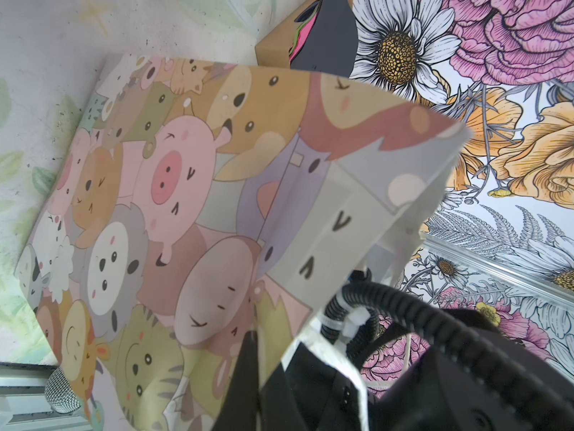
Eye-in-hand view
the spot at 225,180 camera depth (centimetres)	10.9
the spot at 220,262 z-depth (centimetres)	10.3
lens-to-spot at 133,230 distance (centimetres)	12.9
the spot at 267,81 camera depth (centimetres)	10.8
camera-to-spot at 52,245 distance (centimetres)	16.9
